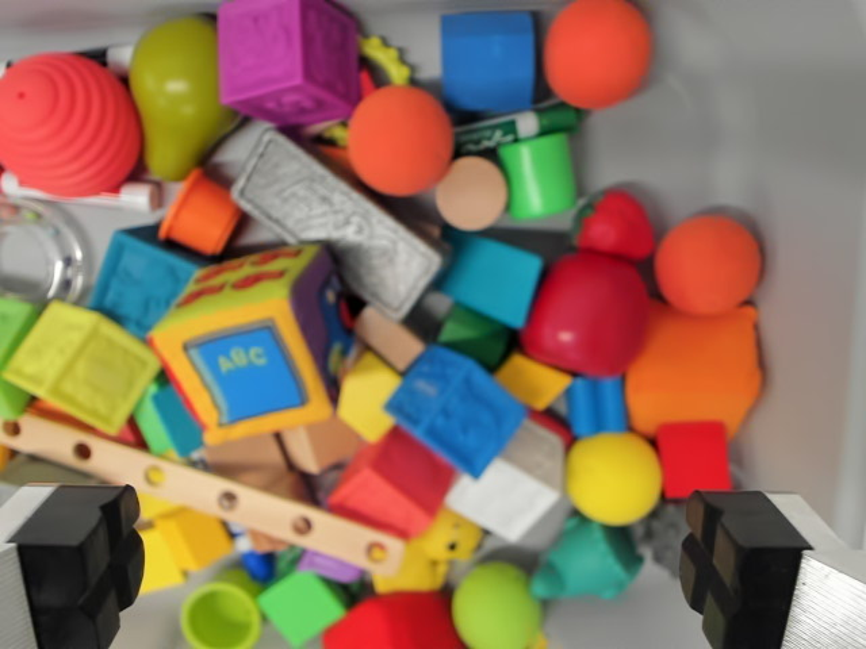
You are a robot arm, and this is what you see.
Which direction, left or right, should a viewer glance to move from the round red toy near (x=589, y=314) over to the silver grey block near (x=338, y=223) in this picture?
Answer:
Left
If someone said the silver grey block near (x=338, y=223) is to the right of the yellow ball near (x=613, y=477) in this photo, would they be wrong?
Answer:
Yes
